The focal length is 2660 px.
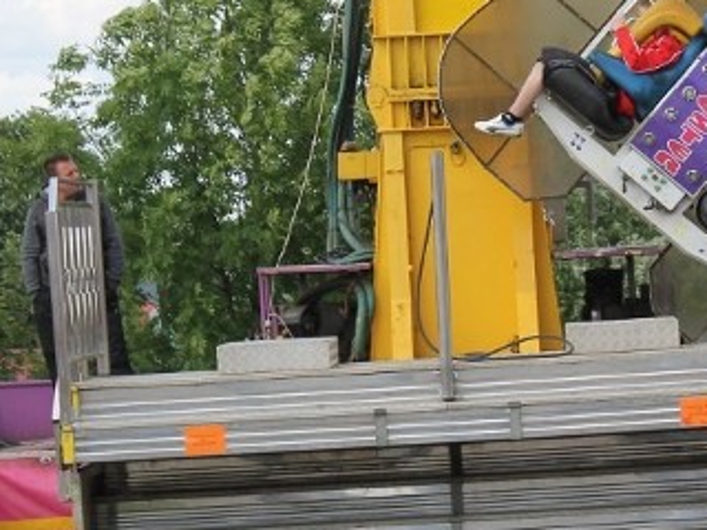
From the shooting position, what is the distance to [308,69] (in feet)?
152

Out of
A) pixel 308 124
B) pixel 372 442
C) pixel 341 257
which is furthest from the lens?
pixel 308 124

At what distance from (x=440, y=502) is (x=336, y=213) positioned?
3.07 m

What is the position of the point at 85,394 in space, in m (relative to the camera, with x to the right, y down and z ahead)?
(-1.39, 0.67, 13.89)

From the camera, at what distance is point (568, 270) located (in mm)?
32049

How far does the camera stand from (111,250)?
53.9ft

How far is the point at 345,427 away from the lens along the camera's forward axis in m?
13.8

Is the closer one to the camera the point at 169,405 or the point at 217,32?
the point at 169,405

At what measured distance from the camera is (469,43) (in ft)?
50.4

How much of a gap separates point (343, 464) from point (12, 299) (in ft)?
153

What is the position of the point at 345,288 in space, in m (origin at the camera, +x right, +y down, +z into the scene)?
(-0.05, 0.14, 16.65)

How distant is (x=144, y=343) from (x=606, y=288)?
102 feet

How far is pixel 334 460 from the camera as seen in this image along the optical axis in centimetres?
1399

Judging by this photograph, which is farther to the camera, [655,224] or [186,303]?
[186,303]

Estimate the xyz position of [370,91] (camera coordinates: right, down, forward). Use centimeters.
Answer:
(10, -104, 1602)

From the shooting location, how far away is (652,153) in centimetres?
1533

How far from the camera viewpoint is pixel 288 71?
150 feet

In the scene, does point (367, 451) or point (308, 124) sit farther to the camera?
point (308, 124)

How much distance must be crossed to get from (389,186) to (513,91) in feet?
3.22

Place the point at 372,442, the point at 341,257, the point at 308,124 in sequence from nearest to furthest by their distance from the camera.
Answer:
the point at 372,442
the point at 341,257
the point at 308,124

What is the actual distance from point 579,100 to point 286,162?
30787 millimetres

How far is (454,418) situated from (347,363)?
2.01 meters

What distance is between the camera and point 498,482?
45.9 feet
